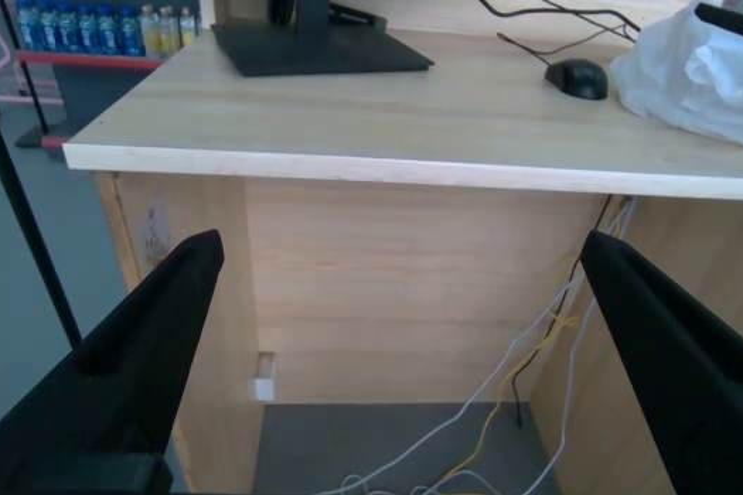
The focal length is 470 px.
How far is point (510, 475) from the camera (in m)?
1.17
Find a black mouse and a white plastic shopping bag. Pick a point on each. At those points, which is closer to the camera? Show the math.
Black mouse: pixel (578, 77), depth ≈ 51.5 cm
White plastic shopping bag: pixel (704, 78), depth ≈ 38.9 cm
Comparison: 38.9 < 51.5
Closer to the camera: white plastic shopping bag
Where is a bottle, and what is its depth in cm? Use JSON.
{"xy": [132, 36], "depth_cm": 161.4}
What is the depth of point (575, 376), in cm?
108.5
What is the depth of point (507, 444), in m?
1.22
